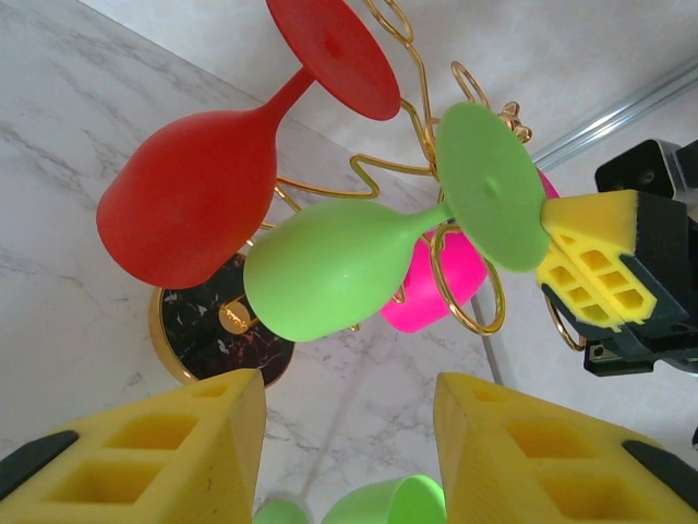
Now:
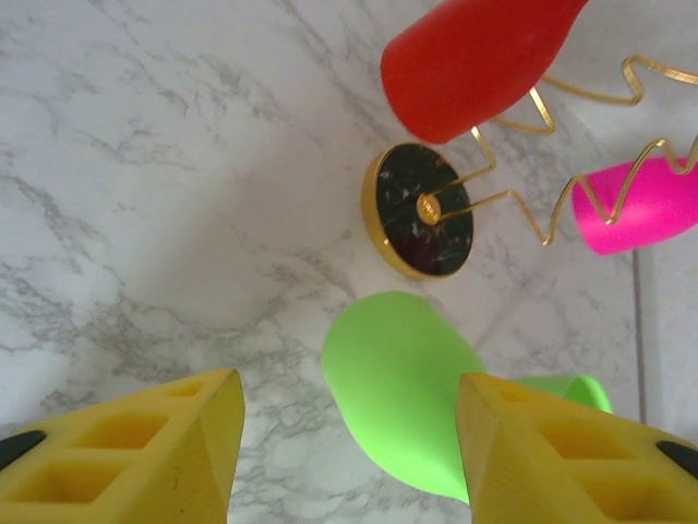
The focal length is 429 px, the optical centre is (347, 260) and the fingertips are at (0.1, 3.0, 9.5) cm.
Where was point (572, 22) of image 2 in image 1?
[273, 145]
